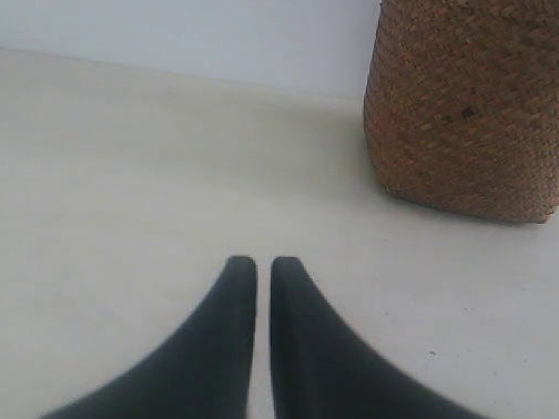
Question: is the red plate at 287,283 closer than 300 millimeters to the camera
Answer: red plate not visible

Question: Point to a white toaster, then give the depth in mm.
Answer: not found

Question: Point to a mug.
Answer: can't see any mug

